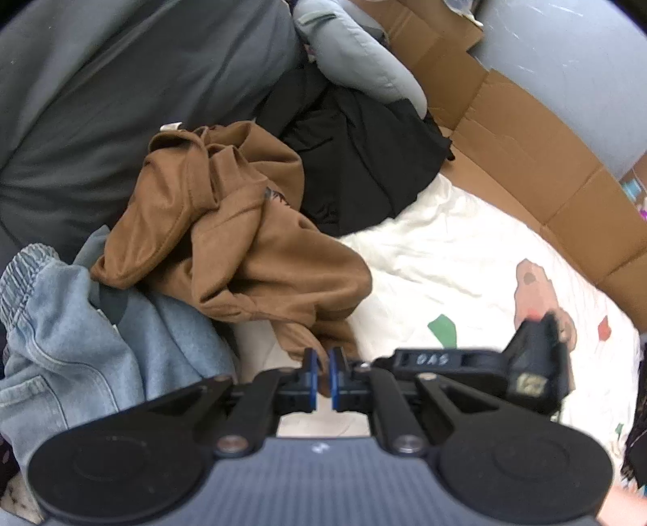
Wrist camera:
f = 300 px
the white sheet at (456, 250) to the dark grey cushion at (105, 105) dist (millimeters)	523
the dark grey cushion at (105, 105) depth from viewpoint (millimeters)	228
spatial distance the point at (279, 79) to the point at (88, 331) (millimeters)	411
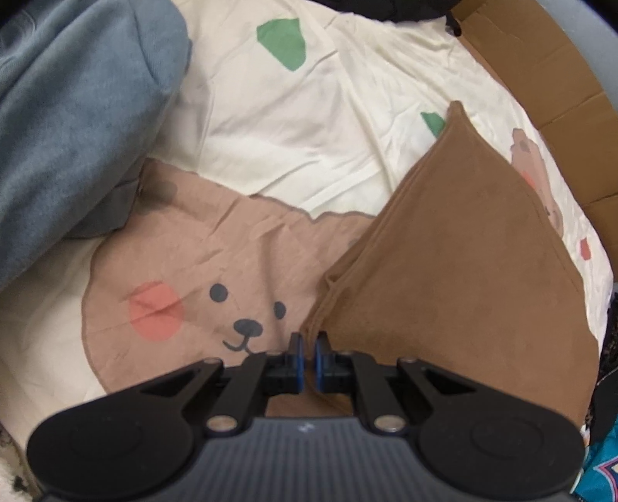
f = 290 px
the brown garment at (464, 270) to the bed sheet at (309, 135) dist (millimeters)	175
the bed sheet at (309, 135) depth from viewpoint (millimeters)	212
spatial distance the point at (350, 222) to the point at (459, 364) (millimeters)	152
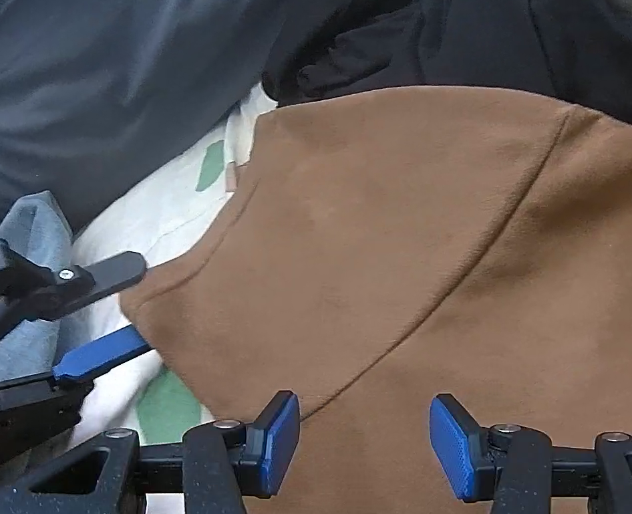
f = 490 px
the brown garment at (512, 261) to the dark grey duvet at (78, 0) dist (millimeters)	398
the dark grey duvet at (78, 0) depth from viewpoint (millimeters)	355
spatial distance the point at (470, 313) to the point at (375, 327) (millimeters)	46
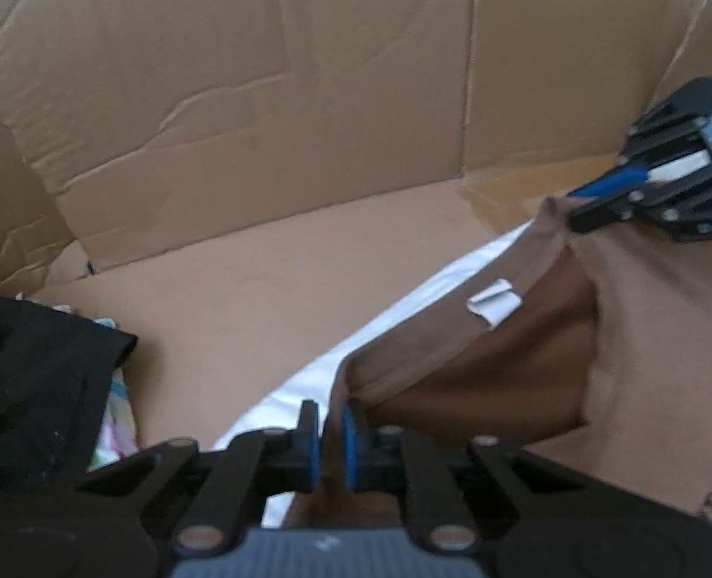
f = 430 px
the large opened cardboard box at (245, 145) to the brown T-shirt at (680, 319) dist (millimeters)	290
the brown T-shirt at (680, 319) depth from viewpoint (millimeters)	218
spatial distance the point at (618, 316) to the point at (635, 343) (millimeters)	19
